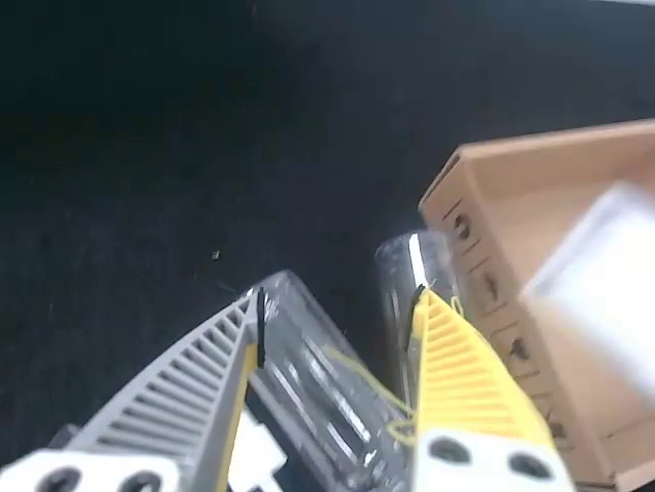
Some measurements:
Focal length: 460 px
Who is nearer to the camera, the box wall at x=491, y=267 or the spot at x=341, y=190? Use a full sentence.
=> Checking the box wall at x=491, y=267 against the spot at x=341, y=190, the one with less depth is the box wall at x=491, y=267.
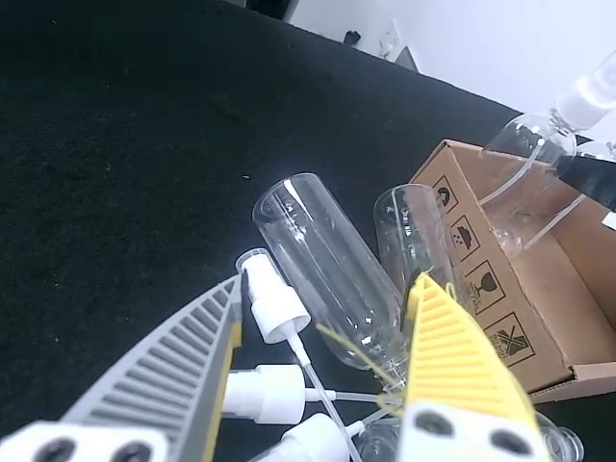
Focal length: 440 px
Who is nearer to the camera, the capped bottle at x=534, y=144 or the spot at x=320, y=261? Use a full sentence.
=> Checking the capped bottle at x=534, y=144 against the spot at x=320, y=261, the one with less depth is the spot at x=320, y=261.
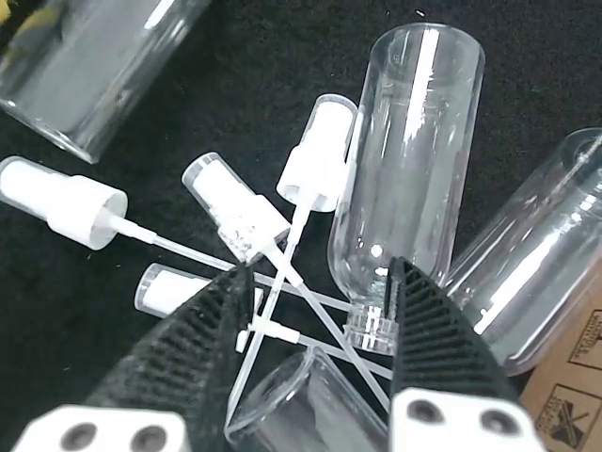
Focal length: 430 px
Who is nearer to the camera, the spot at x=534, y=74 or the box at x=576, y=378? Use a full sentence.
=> Checking the spot at x=534, y=74 against the box at x=576, y=378, the one with less depth is the box at x=576, y=378.
